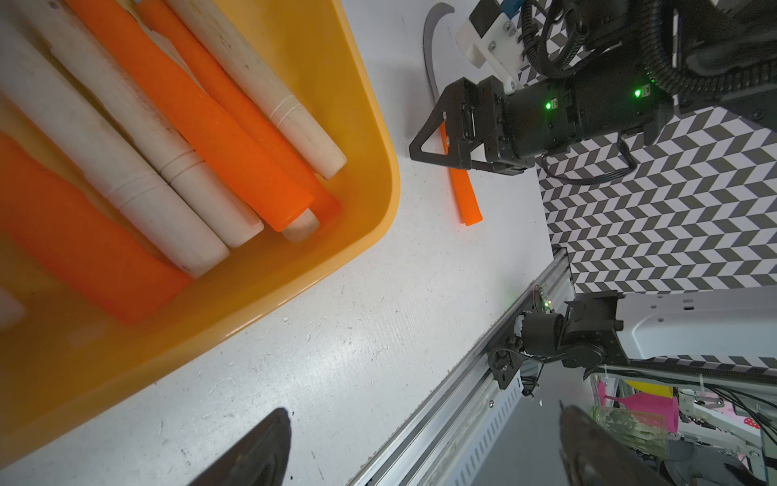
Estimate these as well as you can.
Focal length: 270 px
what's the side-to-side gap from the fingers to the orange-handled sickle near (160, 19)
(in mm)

133 millimetres to the left

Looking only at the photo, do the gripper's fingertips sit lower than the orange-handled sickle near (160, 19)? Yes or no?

yes

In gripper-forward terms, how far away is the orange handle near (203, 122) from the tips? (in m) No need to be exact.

0.09 metres

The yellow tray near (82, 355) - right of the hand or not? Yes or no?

no

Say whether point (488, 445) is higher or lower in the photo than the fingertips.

lower

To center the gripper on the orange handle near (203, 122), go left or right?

left

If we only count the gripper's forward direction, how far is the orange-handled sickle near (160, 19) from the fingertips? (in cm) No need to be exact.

12 centimetres

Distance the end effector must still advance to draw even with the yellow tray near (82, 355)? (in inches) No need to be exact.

1 inch

